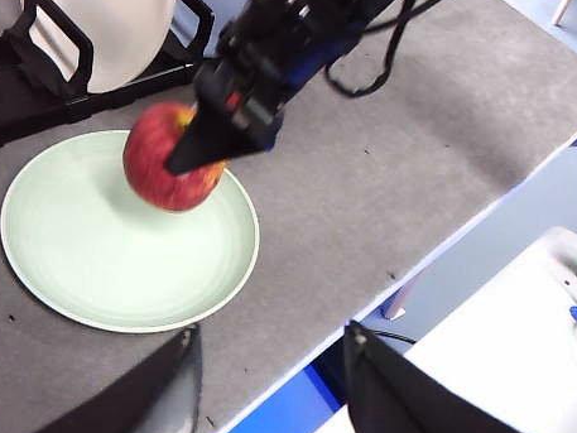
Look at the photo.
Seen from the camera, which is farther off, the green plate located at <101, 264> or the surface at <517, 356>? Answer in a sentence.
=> The surface at <517, 356> lies farther out.
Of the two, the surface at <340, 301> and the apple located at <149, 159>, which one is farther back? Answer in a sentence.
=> The surface at <340, 301> is the more distant one.
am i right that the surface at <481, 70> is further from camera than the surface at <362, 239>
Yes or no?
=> Yes.
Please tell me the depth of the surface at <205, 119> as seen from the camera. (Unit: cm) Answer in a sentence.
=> It's roughly 39.2cm from the lens.
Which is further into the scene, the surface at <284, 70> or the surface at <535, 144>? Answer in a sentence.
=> The surface at <535, 144> is deeper.
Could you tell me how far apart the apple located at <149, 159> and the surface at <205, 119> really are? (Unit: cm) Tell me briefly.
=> Estimated: 5.6cm.
